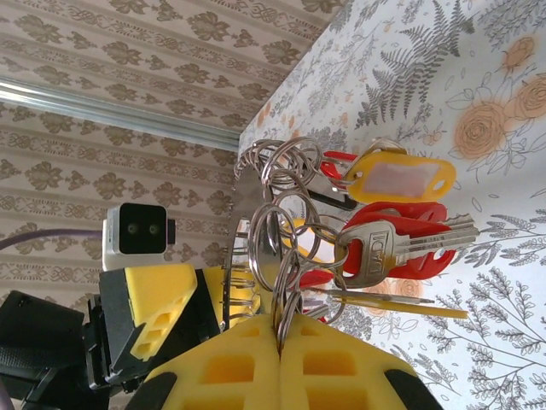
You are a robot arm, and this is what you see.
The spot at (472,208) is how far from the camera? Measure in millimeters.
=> around 249 millimeters
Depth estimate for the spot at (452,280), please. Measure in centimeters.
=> around 25.5 centimeters
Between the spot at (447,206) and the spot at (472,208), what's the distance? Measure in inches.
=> around 0.9 inches
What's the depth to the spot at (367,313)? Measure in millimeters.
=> around 337 millimeters
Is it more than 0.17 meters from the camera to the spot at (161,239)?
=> yep
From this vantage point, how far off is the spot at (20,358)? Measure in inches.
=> around 9.2 inches
